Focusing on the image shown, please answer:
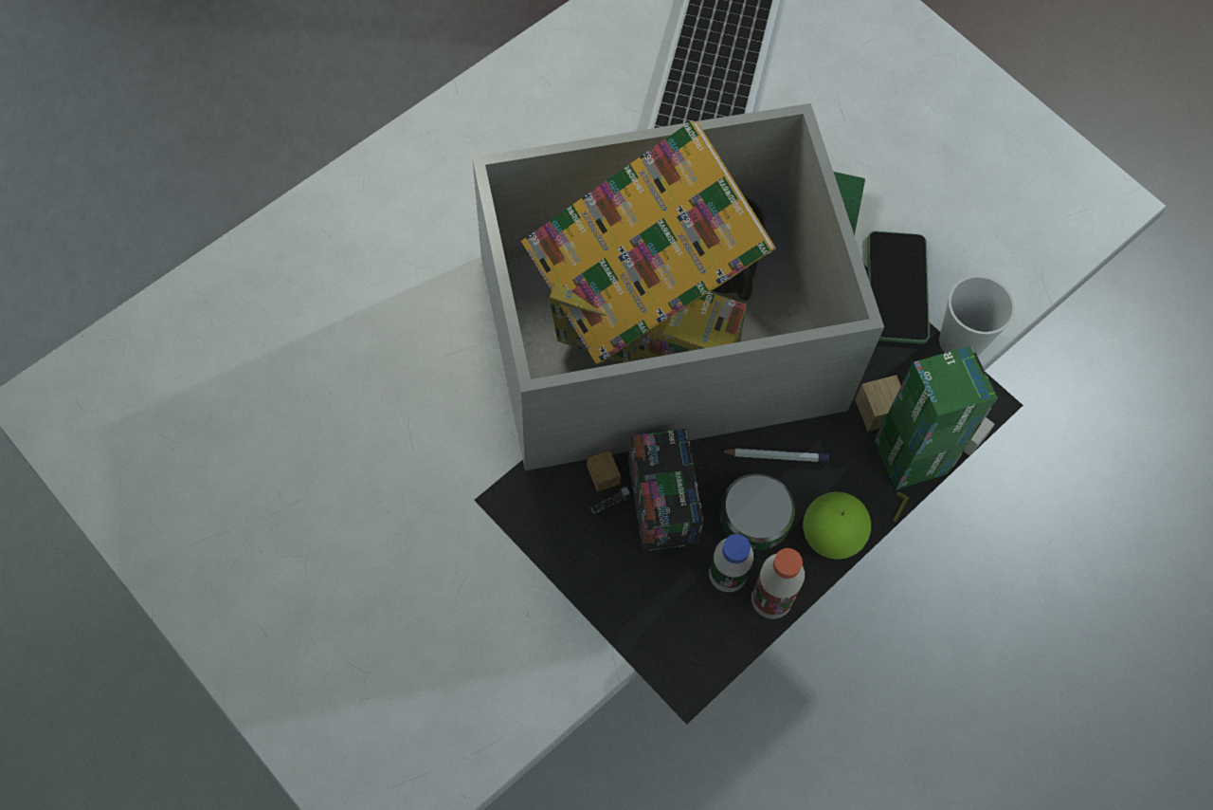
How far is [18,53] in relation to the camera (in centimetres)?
283.3

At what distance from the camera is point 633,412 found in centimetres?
166.1

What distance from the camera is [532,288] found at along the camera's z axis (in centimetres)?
185.0

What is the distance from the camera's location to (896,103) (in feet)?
6.531

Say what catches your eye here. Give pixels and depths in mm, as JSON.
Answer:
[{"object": "book", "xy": [649, 241], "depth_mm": 1611}, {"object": "bottle", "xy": [778, 583], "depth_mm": 1590}]

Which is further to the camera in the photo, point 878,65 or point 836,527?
point 878,65

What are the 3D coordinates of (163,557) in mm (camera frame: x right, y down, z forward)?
(-509, 175, 1692)

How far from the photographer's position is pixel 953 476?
2.526 m

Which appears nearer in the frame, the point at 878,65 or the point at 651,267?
the point at 651,267

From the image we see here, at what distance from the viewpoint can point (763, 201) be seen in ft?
6.143

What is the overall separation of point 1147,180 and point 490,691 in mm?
1794

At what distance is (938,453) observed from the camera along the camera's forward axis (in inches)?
66.18

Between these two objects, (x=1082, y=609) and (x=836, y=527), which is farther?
(x=1082, y=609)

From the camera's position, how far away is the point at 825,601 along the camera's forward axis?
2426mm

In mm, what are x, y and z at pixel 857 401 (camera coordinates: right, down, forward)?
(306, -4, 1798)

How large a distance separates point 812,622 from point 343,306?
1001 mm

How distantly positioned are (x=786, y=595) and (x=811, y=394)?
0.836 feet

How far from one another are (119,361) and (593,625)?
664mm
